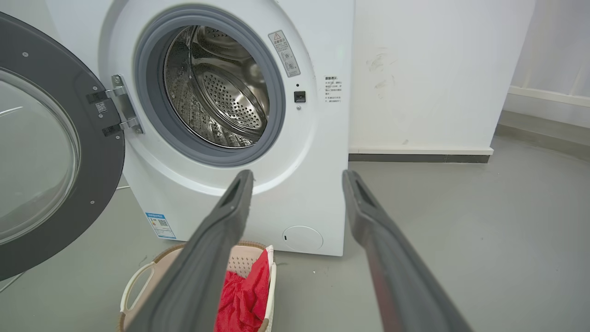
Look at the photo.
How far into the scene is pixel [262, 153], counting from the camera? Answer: 21.2 inches.
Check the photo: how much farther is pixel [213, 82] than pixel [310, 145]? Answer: 14.7 inches.
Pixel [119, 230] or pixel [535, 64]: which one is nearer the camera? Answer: Pixel [119, 230].
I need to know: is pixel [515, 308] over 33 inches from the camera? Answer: No.
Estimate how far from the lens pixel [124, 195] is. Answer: 42.1 inches.
